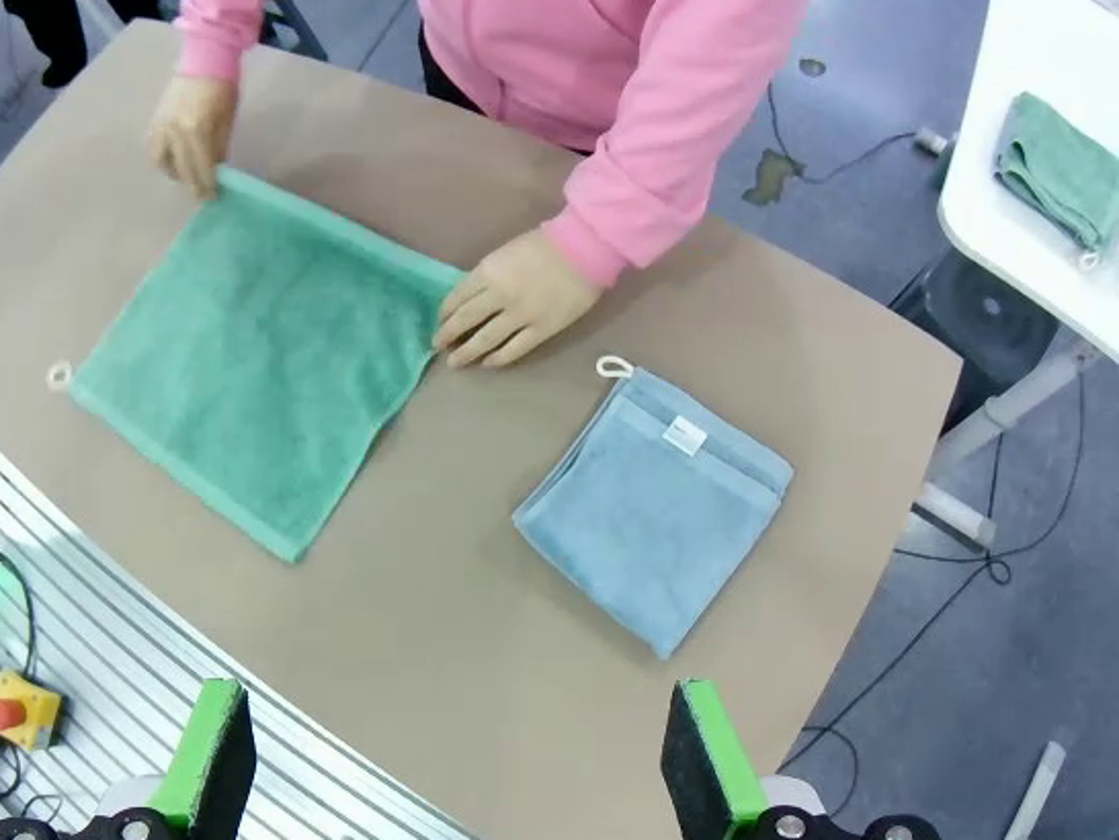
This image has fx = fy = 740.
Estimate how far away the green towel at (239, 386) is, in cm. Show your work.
True size ≈ 30.2 cm
Opposite edges: (178, 479), (350, 222)
Size in pixels = √((350 − 178)² + (479 − 222)²) = 309 px
Depth = focal length × true size ÷ size in pixels = 740 × 30.2 ÷ 309 = 72.3 cm
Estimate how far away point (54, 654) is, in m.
0.802
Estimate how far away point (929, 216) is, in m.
1.568
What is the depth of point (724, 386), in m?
0.629
